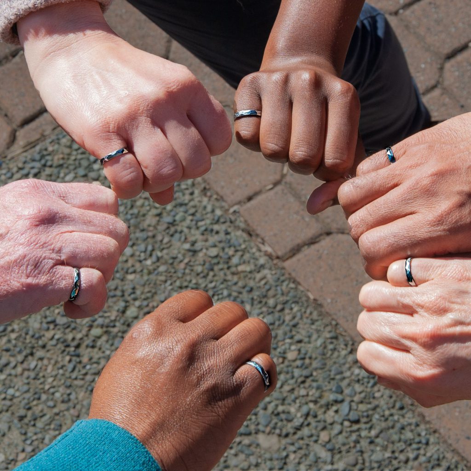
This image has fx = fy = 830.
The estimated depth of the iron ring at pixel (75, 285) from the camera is 0.462 m.
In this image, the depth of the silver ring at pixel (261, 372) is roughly 0.502 m.
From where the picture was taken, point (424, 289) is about 0.477 m away.
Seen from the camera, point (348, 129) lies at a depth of 0.511 m.
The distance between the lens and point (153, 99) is 0.487 m.
